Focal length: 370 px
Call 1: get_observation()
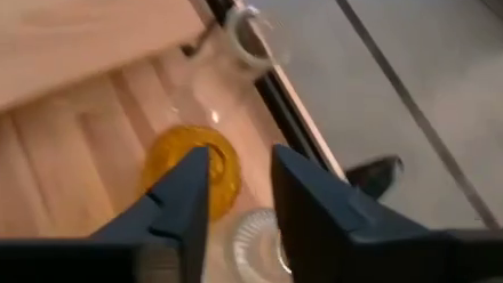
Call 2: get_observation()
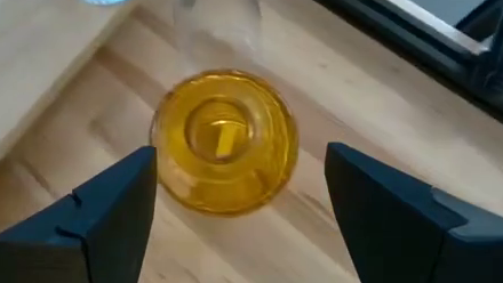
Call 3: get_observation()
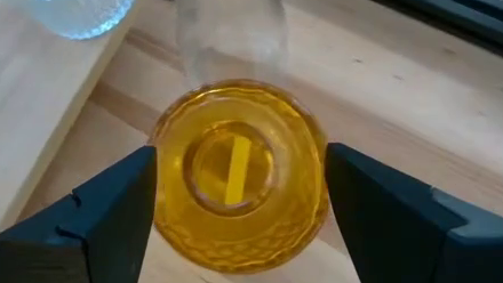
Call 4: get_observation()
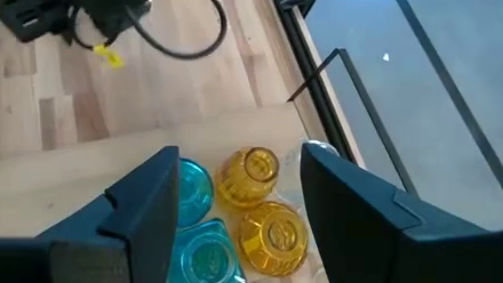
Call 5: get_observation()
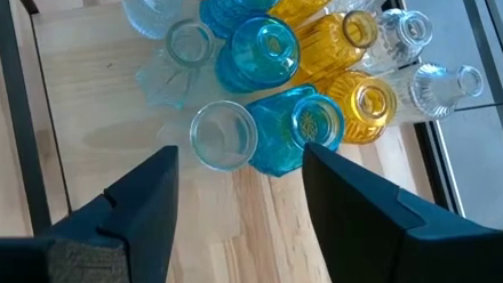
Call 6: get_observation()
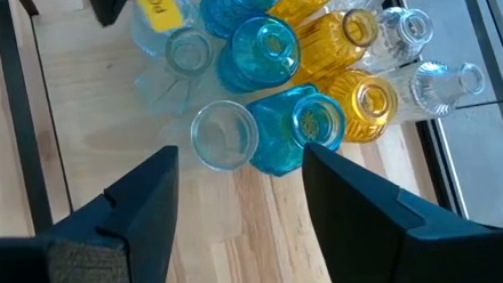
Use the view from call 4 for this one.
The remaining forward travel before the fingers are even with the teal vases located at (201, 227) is 18cm.
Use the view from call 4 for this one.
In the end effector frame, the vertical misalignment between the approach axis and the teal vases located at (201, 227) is 18cm down.
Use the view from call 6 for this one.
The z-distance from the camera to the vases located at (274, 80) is 33cm.
